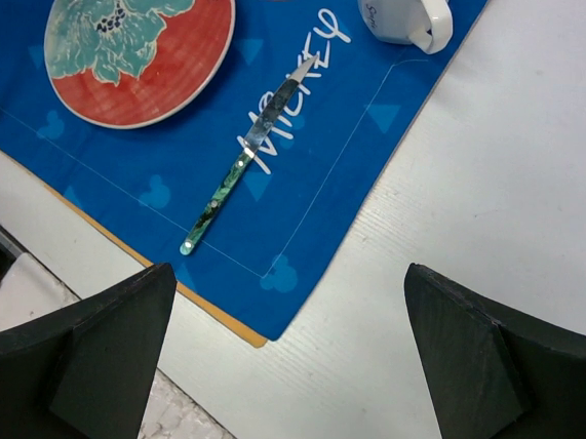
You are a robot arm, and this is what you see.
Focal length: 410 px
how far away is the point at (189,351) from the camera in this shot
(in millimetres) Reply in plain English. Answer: 384 mm or so.
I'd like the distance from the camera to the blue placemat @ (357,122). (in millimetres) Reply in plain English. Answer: Roughly 380 mm.
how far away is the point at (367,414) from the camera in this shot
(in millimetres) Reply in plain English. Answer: 349 mm or so.
